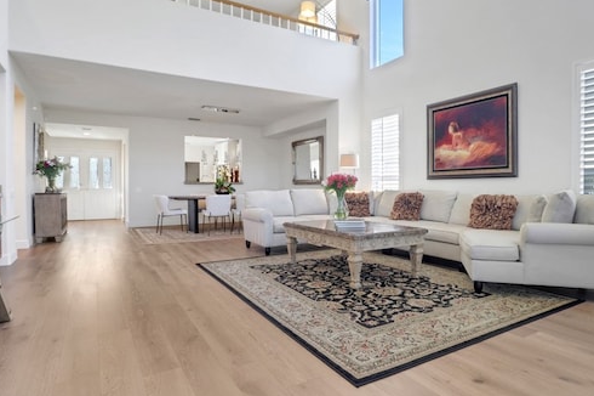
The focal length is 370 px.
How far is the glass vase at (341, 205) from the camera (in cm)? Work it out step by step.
Edges: (342, 193), (342, 219)
Actual size ≈ 30.8 cm
Size in pixels = 219 − 193 = 26 px
Distance = focal length × actual size ÷ size in pixels = 370 × 30.8 ÷ 26 = 438.3 cm
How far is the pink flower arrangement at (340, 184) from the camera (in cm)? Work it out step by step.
Edges: (324, 184), (356, 184)
Actual size ≈ 35.6 cm
Size in pixels = 356 − 324 = 32 px
Distance = focal length × actual size ÷ size in pixels = 370 × 35.6 ÷ 32 = 411.6 cm
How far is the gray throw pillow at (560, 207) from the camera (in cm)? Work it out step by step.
Edges: (542, 210), (575, 210)
Actual size ≈ 29.5 cm
Size in pixels = 575 − 542 = 33 px
Distance = focal length × actual size ÷ size in pixels = 370 × 29.5 ÷ 33 = 330.8 cm
